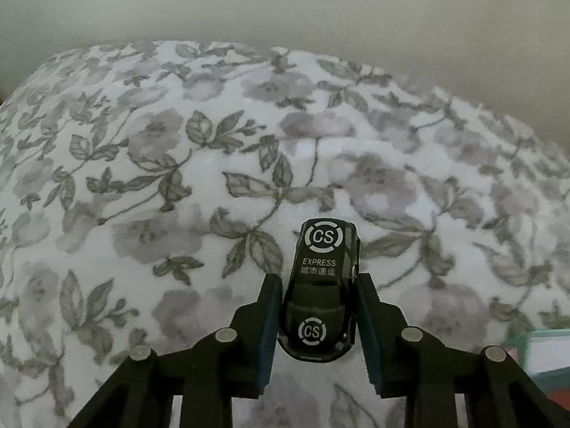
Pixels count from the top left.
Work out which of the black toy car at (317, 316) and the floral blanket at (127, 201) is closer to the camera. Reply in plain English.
Of the black toy car at (317, 316) and the floral blanket at (127, 201), the camera is closer to the black toy car.
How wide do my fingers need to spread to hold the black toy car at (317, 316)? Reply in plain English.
For the black toy car at (317, 316), the width is 2.7 centimeters.
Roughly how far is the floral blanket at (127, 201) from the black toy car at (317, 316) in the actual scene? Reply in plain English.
The distance from the floral blanket at (127, 201) to the black toy car at (317, 316) is 18.3 centimeters.
